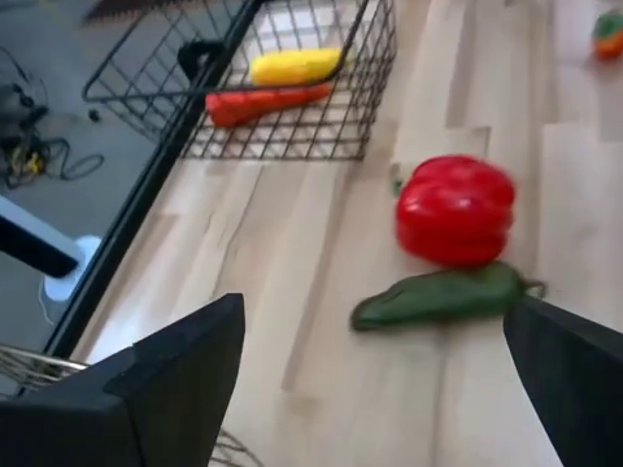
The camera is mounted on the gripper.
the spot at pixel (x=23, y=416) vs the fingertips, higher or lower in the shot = lower
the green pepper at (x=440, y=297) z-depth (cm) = 28.8
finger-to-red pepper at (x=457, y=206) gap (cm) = 18.8
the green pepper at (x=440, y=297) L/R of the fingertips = right
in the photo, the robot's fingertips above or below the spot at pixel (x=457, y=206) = below
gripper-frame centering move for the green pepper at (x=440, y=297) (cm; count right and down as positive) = [5.9, 8.2]
